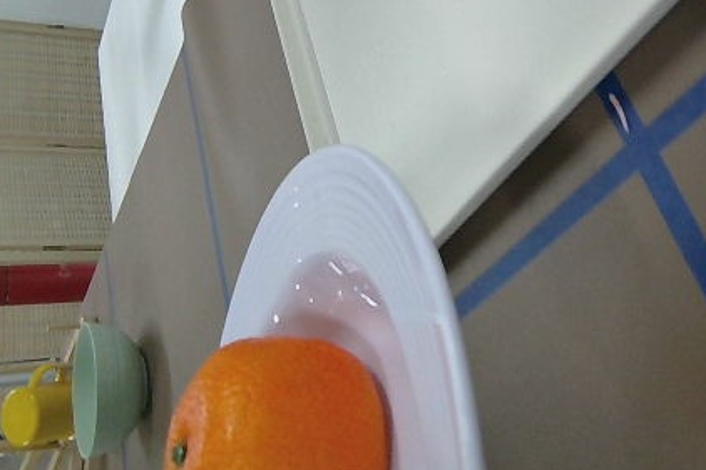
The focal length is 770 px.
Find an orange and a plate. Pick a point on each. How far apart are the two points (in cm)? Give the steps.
Orange: at (278, 429), depth ≈ 18.1 cm
Plate: at (342, 268), depth ≈ 22.2 cm
Offset across the image ≈ 3.3 cm
Depth offset = 22.2 - 18.1 = 4.1 cm
Total distance = √(offset across the image² + depth offset²) = √(3.3² + 4.1²) = 5.3 cm
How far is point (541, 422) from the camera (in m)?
0.294
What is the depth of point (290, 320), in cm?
25.4
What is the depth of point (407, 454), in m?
0.187
